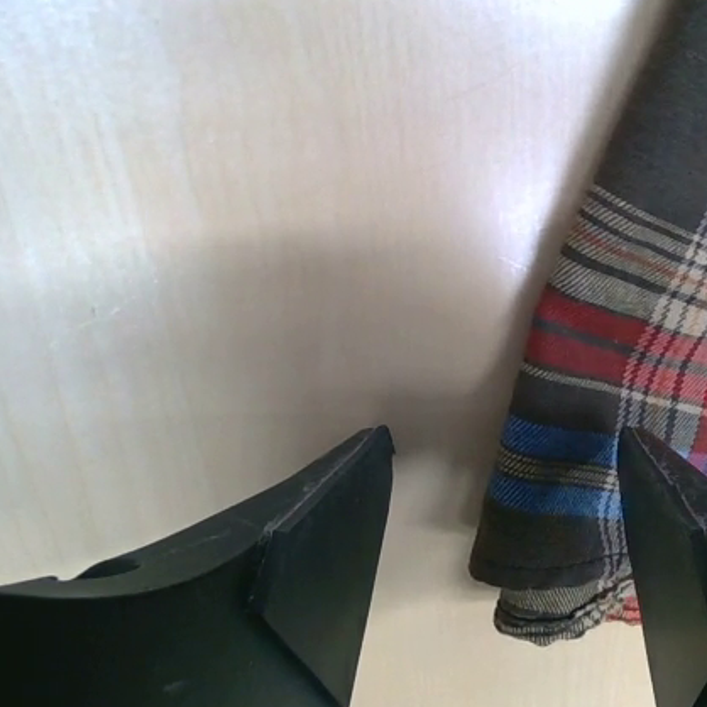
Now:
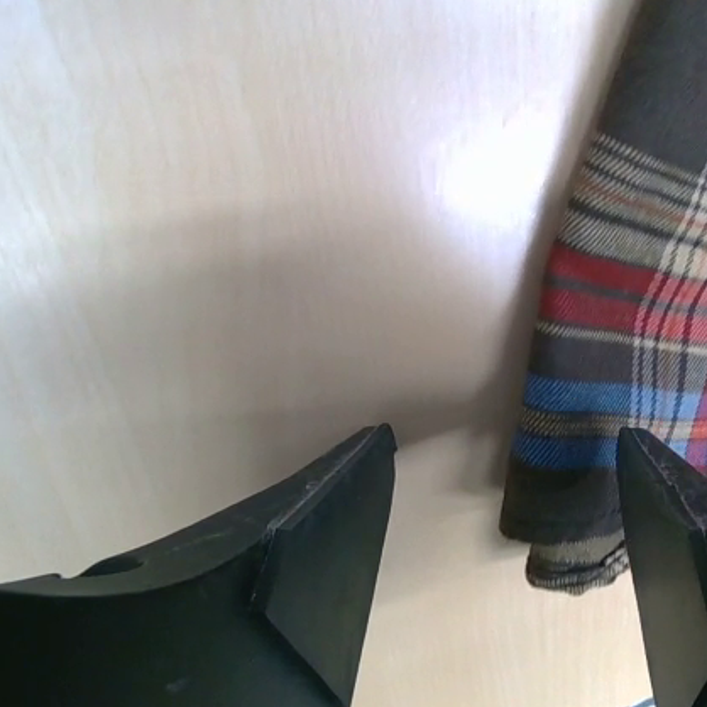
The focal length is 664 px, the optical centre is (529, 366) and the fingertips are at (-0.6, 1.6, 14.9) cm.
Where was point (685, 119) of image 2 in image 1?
[682, 177]
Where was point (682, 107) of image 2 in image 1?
[679, 165]
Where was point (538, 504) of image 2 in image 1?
[509, 547]
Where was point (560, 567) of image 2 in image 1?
[528, 615]
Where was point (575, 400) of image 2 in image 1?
[555, 445]
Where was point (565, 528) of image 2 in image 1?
[535, 575]
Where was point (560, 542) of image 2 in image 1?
[530, 588]
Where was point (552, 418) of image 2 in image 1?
[528, 461]
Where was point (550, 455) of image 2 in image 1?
[524, 498]
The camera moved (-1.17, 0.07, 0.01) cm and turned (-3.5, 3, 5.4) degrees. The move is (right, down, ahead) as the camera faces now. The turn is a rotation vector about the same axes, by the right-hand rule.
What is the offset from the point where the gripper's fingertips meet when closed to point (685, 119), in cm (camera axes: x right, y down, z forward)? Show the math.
Match in image 1: (682, 177)
Lens distortion: small
Without the rotation = (682, 177) rotated by (3.5, -3, -5.4) degrees = (628, 122)
Parallax in x = 628 - 685 = -57 px
Pixels from centre = 628 - 529 = 99 px
Depth = (focal length * move right - pixels from centre * move ahead) / parallax = (664 * (-1.17) - 99 * 0.01) / (-57) = (-776.88 - 0.99) / (-57) = -777.87 / (-57) = 13.6 cm
Right of the camera = (x - centre x) * depth / focal length = (685 - 529) * 13.6 / 664 = 3.2 cm
Down from the camera = (y - centre y) * depth / focal length = (119 - 366) * 13.6 / 664 = -5.1 cm
From the fingertips = (right, down, depth) - fingertips = (3.2, -5.1, 13.6) - (-0.6, 1.6, 14.9) = (3.8, -6.7, -1.3) cm
Between the fingers? no
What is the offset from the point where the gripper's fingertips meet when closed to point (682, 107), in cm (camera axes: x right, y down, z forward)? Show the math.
Match in image 1: (679, 165)
Lens distortion: small
Without the rotation = (679, 165) rotated by (3.5, -3, -5.4) degrees = (624, 110)
Parallax in x = 624 - 682 = -58 px
Pixels from centre = 624 - 529 = 95 px
Depth = (focal length * move right - pixels from centre * move ahead) / parallax = (664 * (-1.17) - 95 * 0.01) / (-58) = (-776.88 - 0.95) / (-58) = -777.83 / (-58) = 13.4 cm
Right of the camera = (x - centre x) * depth / focal length = (682 - 529) * 13.4 / 664 = 3.1 cm
Down from the camera = (y - centre y) * depth / focal length = (107 - 366) * 13.4 / 664 = -5.2 cm
From the fingertips = (right, down, depth) - fingertips = (3.1, -5.2, 13.4) - (-0.6, 1.6, 14.9) = (3.7, -6.8, -1.5) cm
Between the fingers? no
